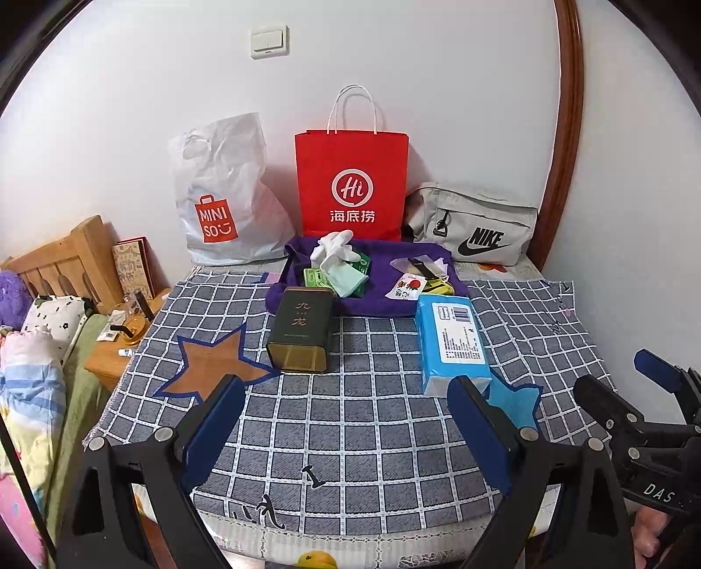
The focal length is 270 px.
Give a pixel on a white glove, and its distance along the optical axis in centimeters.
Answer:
(334, 245), 49.5 centimeters

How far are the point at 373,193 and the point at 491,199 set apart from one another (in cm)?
28.8

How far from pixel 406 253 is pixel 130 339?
2.129ft

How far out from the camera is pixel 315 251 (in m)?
0.524

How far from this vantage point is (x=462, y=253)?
0.583 m

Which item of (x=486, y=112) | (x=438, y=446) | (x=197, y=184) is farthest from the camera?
(x=486, y=112)

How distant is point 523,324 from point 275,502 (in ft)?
1.644

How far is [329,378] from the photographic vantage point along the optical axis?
1.193ft

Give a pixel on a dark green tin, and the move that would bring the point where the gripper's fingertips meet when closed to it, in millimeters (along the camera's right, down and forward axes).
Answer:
(302,333), offset (-57, 3, 214)

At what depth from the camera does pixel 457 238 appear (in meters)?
0.566

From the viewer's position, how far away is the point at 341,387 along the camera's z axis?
0.352 m

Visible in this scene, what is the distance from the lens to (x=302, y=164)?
1.600ft

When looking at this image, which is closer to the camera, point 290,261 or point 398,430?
point 398,430

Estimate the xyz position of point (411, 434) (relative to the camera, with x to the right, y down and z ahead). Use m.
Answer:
(0.080, 0.161, 0.297)

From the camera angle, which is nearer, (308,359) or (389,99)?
(308,359)

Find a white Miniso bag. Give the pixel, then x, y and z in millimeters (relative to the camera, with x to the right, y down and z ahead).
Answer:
[223, 197], at (-228, -199, 438)

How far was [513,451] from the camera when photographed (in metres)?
0.061

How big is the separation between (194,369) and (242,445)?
0.152 metres

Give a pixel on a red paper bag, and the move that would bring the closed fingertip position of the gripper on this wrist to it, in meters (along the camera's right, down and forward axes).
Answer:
(350,184), offset (0.010, -0.281, 0.383)

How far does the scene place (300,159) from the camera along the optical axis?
482mm

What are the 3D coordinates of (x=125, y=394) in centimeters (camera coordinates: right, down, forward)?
(-34.7, 14.1, 29.9)

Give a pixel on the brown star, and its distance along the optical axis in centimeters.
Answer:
(214, 363), 37.0 centimeters

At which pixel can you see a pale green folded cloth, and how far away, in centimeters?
(345, 280), 47.8 centimeters
